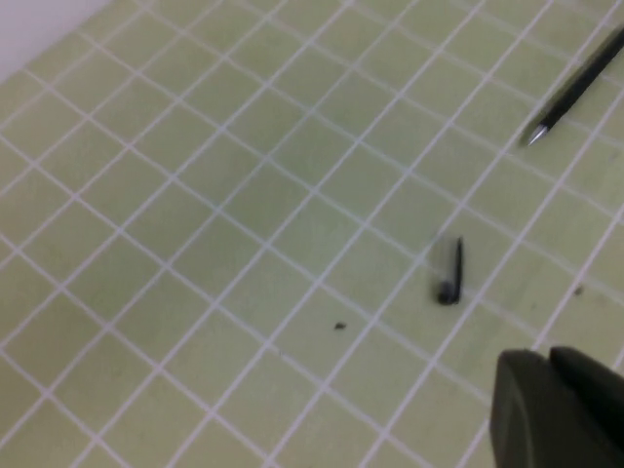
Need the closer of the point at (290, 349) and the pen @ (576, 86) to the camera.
The point at (290, 349).

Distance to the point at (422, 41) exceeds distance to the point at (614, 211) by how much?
0.059 meters.

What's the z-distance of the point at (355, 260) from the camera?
0.348 meters.

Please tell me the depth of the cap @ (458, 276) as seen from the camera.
0.340 meters.

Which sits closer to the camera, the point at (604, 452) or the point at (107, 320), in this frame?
The point at (604, 452).

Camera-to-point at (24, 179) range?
0.378 meters.

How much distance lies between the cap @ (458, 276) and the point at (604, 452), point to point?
0.271 meters.

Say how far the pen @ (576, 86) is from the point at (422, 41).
0.106 meters.

